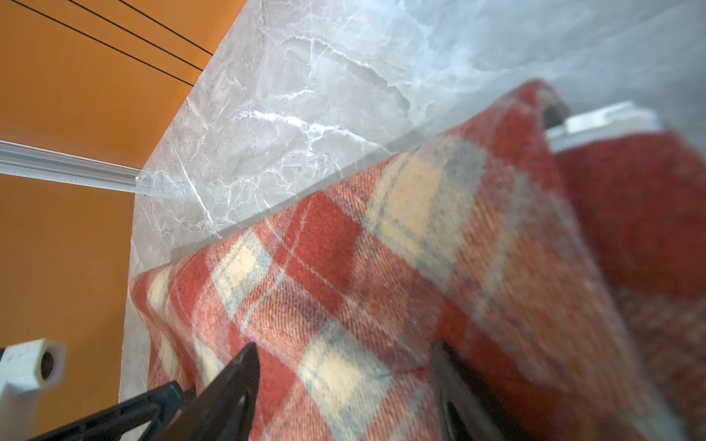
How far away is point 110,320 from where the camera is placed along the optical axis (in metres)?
0.509

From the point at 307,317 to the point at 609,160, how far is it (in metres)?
0.129

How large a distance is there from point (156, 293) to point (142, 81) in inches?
13.21

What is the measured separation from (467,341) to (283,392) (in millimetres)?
102

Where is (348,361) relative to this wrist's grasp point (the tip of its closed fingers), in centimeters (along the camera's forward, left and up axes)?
(1.8, -0.3, -1.2)

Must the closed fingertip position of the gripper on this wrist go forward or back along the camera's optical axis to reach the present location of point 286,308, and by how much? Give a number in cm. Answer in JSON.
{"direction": "forward", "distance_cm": 4.0}

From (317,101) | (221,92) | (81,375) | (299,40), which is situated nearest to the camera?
(317,101)

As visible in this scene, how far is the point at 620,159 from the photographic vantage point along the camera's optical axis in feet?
0.236

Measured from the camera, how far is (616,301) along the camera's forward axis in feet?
0.219

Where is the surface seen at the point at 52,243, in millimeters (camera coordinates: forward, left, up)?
(483, 572, -55)

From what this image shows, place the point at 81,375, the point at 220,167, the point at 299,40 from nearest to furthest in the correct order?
the point at 299,40 → the point at 220,167 → the point at 81,375

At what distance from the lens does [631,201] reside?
2.68 inches

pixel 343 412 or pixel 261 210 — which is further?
pixel 261 210

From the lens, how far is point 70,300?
0.481 metres

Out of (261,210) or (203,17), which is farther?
(203,17)

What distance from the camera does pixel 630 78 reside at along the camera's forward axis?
0.250 ft

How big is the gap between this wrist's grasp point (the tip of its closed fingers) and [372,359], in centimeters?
1.9

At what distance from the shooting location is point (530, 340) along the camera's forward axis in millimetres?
75

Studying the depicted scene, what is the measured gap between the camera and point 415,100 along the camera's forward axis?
12.4 cm

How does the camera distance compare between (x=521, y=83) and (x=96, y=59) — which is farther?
(x=96, y=59)

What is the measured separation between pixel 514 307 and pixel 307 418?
0.109 m

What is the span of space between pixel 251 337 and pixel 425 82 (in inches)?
6.45

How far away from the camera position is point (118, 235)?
1.840 ft

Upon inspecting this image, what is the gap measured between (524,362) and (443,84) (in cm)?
10.7

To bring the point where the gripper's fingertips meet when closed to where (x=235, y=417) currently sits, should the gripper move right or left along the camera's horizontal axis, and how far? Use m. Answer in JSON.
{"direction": "left", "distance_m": 0.033}

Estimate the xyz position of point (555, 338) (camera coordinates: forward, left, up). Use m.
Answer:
(0.072, -0.061, -0.034)

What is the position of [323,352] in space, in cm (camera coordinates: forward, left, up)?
(12.0, 1.0, -6.3)
